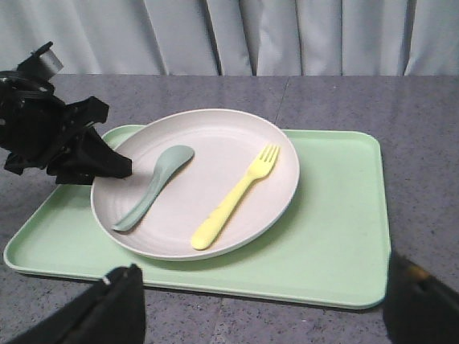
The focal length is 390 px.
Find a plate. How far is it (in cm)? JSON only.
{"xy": [227, 138], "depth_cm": 52.1}
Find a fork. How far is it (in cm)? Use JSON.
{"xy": [260, 166], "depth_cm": 47.9}
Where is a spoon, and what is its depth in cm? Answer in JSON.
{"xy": [174, 157], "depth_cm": 49.8}
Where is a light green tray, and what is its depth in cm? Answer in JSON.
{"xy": [323, 256], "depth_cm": 37.2}
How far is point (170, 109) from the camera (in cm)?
64.2
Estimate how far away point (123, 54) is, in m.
0.75
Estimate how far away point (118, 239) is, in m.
0.38
